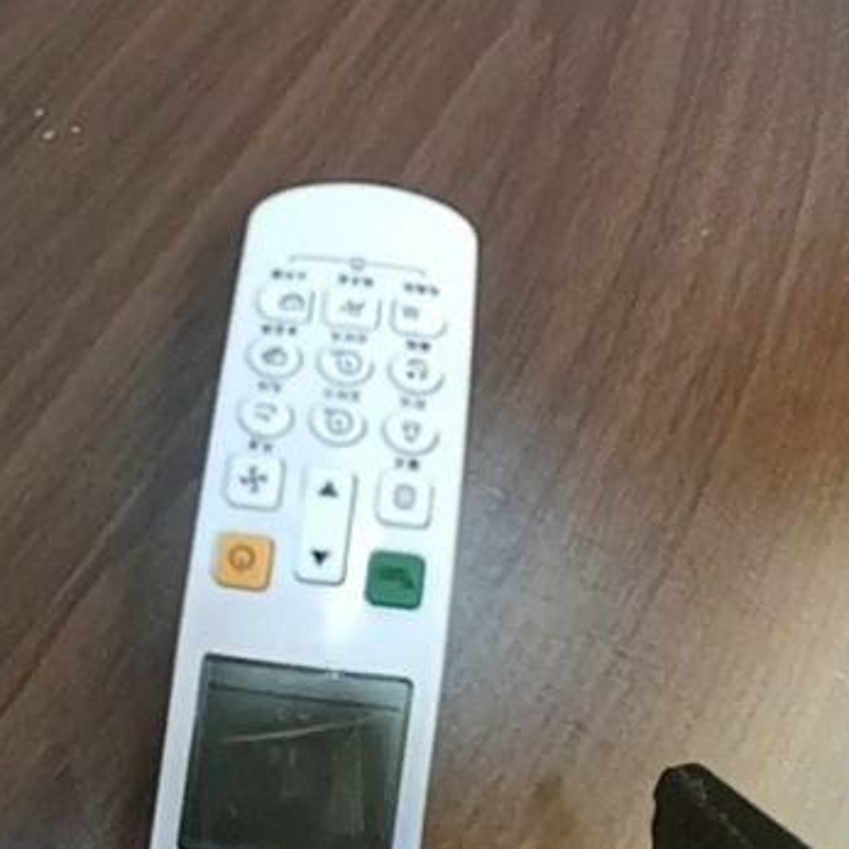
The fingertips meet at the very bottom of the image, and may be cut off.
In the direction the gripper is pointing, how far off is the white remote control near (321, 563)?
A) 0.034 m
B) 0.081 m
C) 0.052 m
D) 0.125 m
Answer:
C
